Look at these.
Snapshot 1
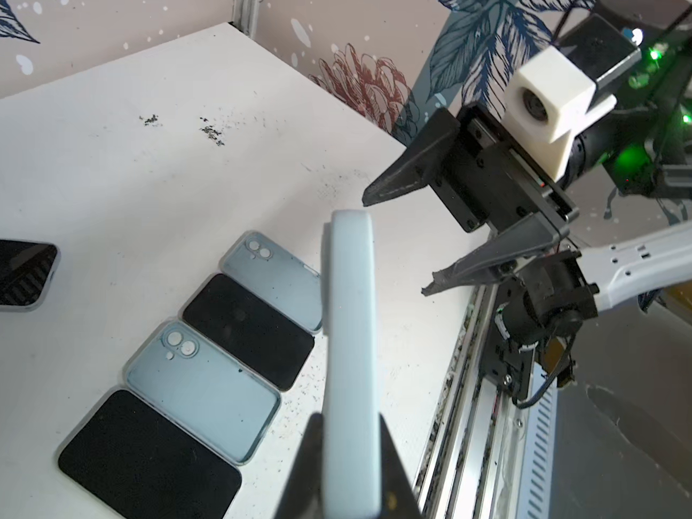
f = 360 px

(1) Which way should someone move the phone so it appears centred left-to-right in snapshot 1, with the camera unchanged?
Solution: Right.
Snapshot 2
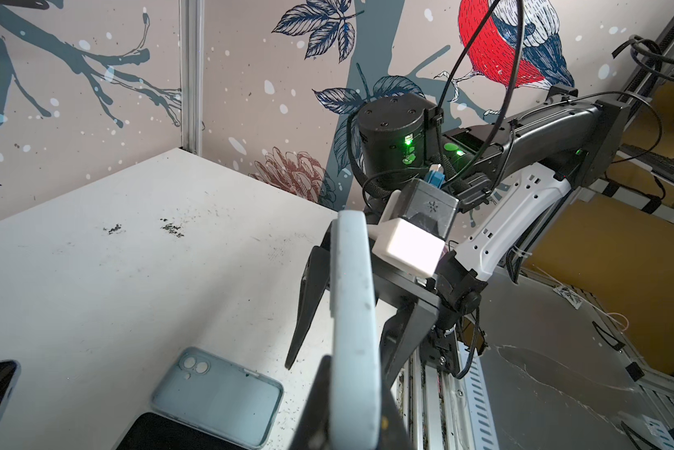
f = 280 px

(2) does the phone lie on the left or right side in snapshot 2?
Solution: Left.
